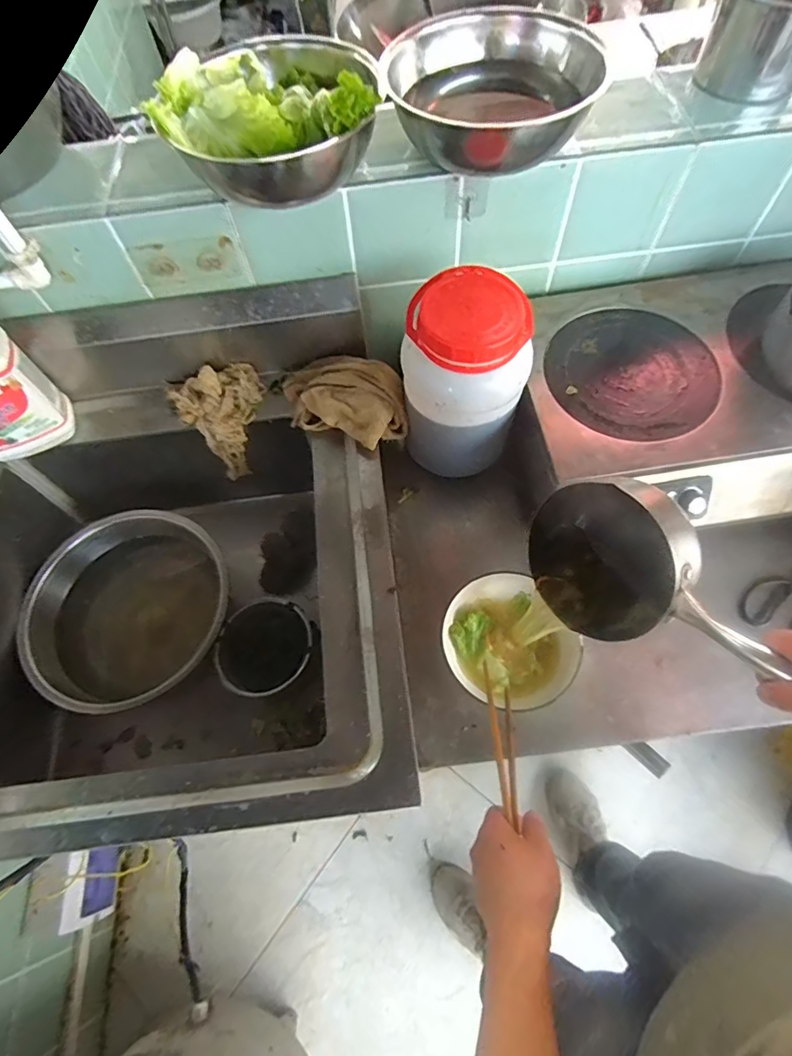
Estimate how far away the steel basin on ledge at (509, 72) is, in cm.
61.3
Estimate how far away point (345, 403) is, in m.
0.74
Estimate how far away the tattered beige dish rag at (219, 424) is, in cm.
84.6
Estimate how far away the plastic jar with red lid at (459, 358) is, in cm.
72.2
